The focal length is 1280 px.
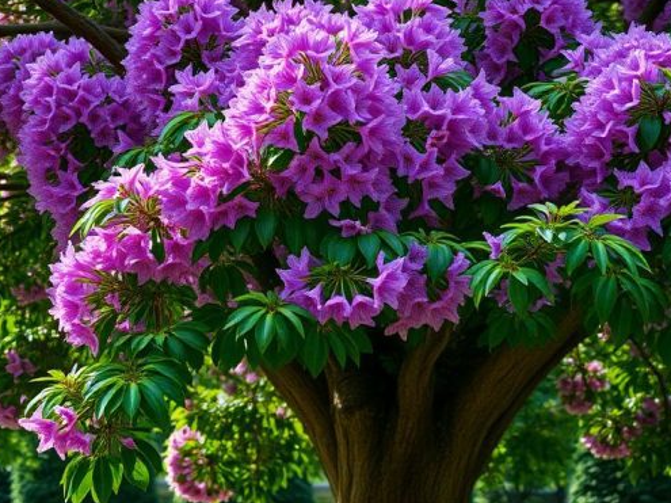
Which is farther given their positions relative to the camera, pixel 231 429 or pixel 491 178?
pixel 231 429

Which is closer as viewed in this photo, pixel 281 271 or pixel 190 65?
pixel 281 271

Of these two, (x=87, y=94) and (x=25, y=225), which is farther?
(x=25, y=225)

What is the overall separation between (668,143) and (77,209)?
2362 millimetres

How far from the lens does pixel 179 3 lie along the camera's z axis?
196 inches

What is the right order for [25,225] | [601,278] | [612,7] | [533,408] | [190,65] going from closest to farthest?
[601,278], [190,65], [25,225], [612,7], [533,408]

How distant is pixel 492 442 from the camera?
682 cm

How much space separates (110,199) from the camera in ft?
13.5

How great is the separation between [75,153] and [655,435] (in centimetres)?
612

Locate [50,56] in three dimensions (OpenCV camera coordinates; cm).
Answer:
(-118, -81, 529)

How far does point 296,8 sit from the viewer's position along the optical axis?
4.39m

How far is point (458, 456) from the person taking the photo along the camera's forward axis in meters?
6.52

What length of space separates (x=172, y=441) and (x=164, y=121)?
5.98 meters

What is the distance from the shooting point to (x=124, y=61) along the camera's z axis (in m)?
5.14

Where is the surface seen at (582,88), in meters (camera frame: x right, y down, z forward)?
(0.90, -0.59, 4.74)

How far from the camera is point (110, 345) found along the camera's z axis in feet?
13.9

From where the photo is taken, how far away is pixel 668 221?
416 centimetres

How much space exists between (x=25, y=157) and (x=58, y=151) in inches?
5.8

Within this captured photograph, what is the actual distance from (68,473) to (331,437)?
3005mm

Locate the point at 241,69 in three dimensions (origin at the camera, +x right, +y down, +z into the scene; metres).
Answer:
(-0.34, -0.66, 4.64)

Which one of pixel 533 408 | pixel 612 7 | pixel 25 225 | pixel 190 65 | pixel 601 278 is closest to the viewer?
pixel 601 278

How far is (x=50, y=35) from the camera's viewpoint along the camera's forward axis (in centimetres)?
593

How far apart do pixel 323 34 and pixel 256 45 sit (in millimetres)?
813
